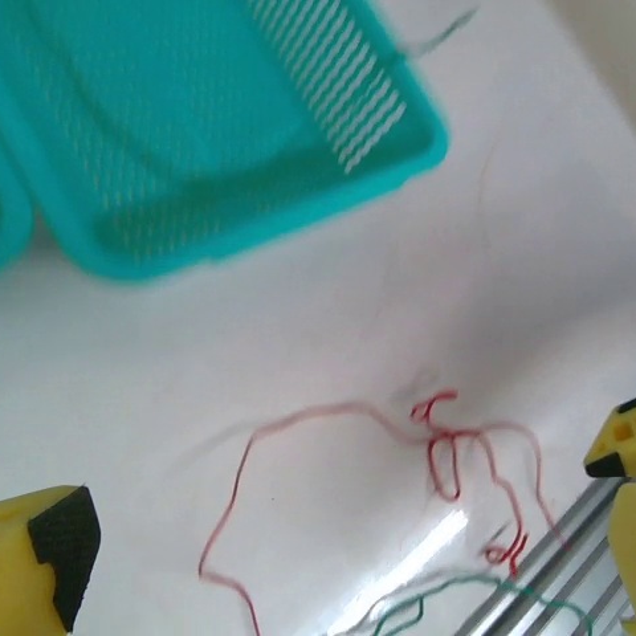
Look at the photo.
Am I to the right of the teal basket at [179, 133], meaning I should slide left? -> Yes.
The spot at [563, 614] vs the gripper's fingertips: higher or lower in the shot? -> Lower.
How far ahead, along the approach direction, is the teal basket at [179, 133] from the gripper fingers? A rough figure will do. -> 35 cm.
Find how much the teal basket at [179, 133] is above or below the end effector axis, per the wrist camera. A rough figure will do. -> Up 3 cm.
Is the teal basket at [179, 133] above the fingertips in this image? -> Yes.
